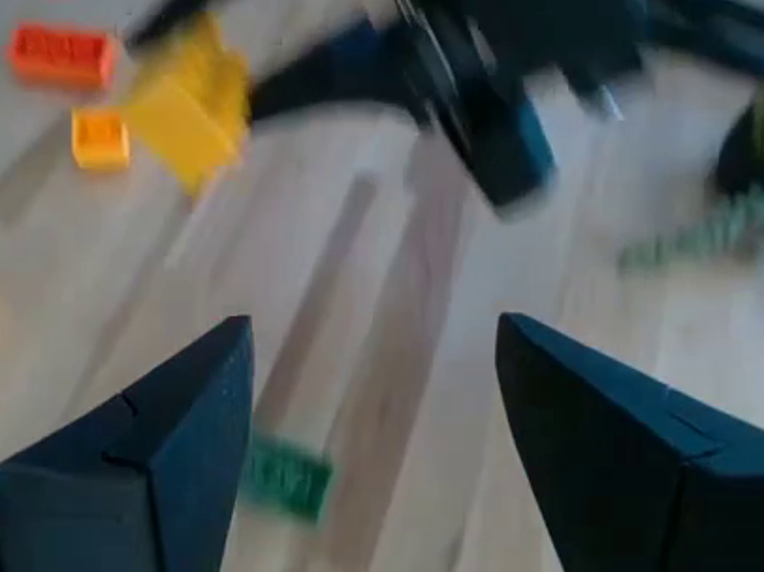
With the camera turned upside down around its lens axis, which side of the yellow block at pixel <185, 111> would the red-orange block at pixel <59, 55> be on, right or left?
right
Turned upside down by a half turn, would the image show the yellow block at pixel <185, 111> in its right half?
yes
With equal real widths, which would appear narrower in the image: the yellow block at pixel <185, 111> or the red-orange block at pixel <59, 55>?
the red-orange block
